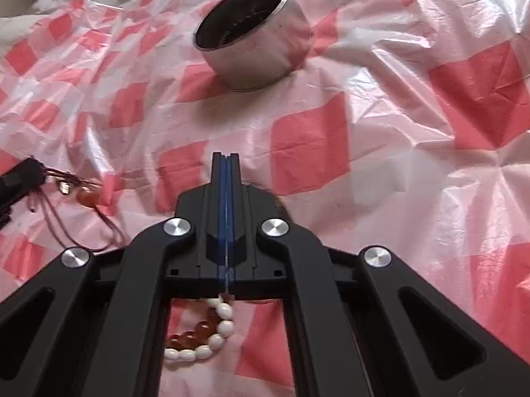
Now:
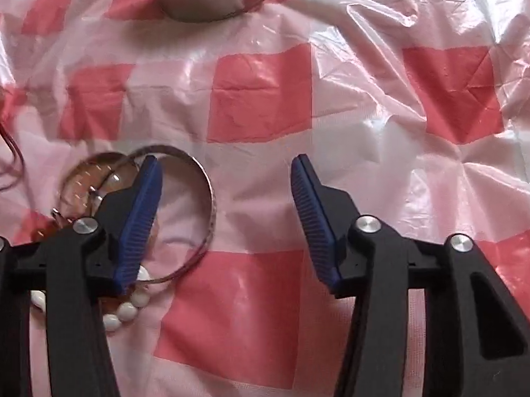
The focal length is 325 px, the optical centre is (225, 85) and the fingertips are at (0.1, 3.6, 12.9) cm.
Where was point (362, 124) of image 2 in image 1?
[390, 159]
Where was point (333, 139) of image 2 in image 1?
[367, 178]
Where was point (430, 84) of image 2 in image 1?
[458, 98]
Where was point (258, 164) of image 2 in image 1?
[314, 208]
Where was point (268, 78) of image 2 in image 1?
[314, 131]
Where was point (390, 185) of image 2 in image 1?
[419, 209]
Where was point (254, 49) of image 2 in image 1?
[300, 107]
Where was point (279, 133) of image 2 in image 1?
[327, 179]
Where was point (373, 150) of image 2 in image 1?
[400, 181]
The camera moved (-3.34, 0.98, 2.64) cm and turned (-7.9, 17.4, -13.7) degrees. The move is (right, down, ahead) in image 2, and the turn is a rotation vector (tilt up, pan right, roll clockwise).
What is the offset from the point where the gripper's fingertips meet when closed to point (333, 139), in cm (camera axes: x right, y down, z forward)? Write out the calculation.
Same point in image 1: (367, 178)
Lens distortion: too large to triangulate
Depth by eye ≈ 13.5 cm
Right of the camera ≈ 4.7 cm
Down from the camera ≈ 2.4 cm
Offset = (right, down, depth) − fingertips = (4.7, 2.4, 13.5) − (0.1, 3.6, 12.9) = (4.6, -1.2, 0.6) cm
Would closing now pinch that exact spot? maybe
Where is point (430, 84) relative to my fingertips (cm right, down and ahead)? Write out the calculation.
Same point in image 1: (458, 98)
Lens distortion: too large to triangulate
Depth by eye ≈ 14.5 cm
Right of the camera ≈ 10.6 cm
Down from the camera ≈ 0.0 cm
Offset = (right, down, depth) − fingertips = (10.6, 0.0, 14.5) − (0.1, 3.6, 12.9) = (10.5, -3.6, 1.6) cm
Would closing now pinch that exact spot? no
